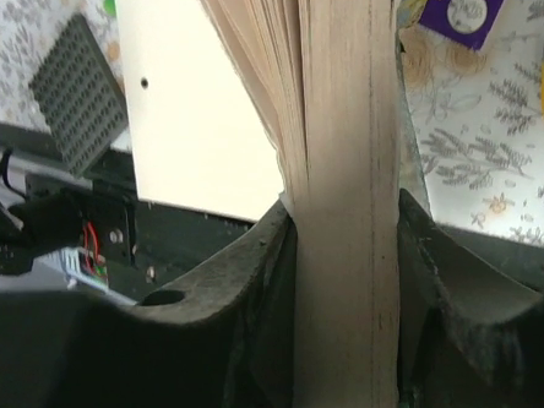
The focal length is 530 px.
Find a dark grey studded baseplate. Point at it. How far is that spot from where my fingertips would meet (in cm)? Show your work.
Where the fingertips would meet: pixel (347, 200), depth ≈ 14.9 cm
Dark grey studded baseplate: pixel (76, 91), depth ≈ 54.9 cm
Forward = object depth - fingertip depth = 54.9 - 14.9 = 40.0 cm
Right of the fingertips ≈ -28.5 cm
Down from the fingertips ≈ -6.4 cm
Total distance = sqrt(forward^2 + right^2 + down^2) = sqrt(40.0^2 + (-28.5)^2 + (-6.4)^2) = 49.5 cm
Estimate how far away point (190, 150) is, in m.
0.46
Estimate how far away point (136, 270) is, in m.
0.55
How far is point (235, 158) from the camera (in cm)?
43.6
